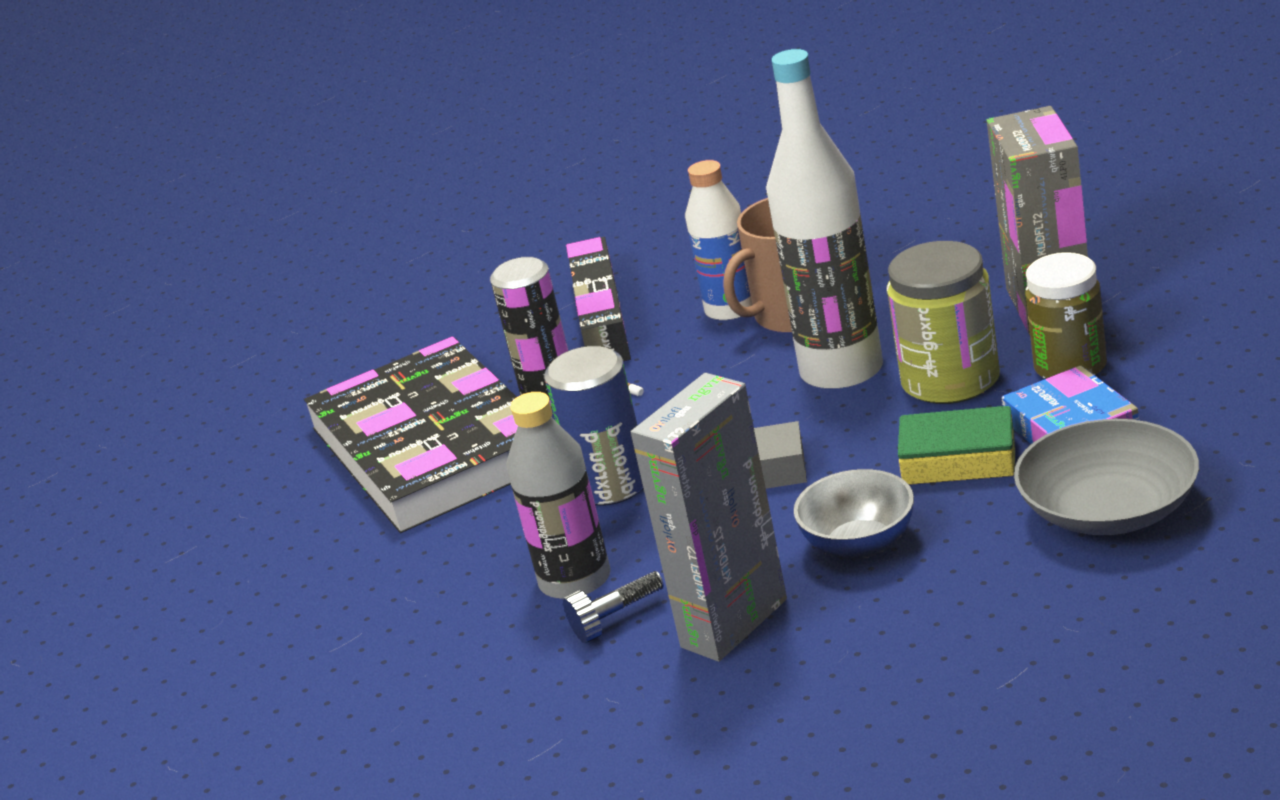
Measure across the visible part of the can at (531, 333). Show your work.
Real size ~ 5.1 cm
Edge pixels: (506, 340), (561, 326)
Size in pixels = sqrt((561 - 506)**2 + (340 - 326)**2) = 57 px
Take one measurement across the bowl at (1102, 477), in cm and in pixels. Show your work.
Real size ~ 13.6 cm
Edge pixels: (1014, 477), (1195, 477)
Size in pixels = 1195 - 1014 = 181 px
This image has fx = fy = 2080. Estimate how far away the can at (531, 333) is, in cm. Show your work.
Distance = focal length * real size / size in pixels = 2080 * 5.1 / 57 = 186.1 cm
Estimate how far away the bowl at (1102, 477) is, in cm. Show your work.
Distance = focal length * real size / size in pixels = 2080 * 13.6 / 181 = 156.3 cm
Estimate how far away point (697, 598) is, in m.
1.52
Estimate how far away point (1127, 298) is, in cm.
188.3
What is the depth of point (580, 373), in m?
1.71
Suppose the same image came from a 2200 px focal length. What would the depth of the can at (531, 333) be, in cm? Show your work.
Distance = focal length * real size / size in pixels = 2200 * 5.1 / 57 = 196.8 cm
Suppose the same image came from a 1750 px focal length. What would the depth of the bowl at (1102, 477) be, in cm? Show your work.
Distance = focal length * real size / size in pixels = 1750 * 13.6 / 181 = 131.5 cm
